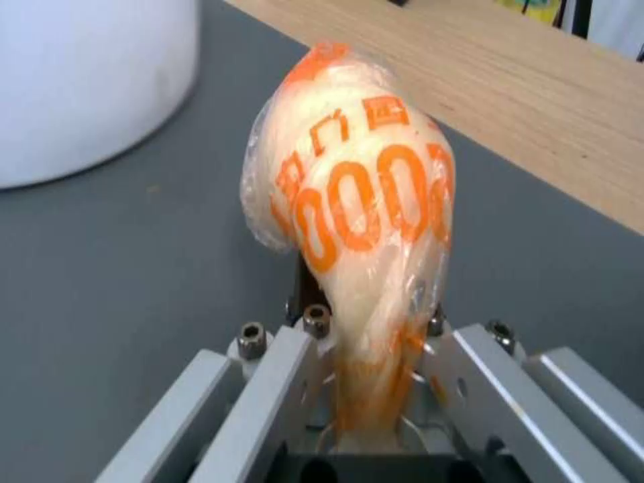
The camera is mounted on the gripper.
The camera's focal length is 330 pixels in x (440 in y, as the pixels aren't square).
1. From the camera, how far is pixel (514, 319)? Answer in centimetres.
Around 16.2 centimetres.
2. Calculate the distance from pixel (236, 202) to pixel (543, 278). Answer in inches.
It comes to 6.7 inches.
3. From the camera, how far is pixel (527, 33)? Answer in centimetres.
Depth: 35.8 centimetres.
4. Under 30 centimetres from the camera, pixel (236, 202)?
yes
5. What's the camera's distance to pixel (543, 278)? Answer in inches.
Its depth is about 7.0 inches.
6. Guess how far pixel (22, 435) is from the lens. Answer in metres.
Maybe 0.117 metres.
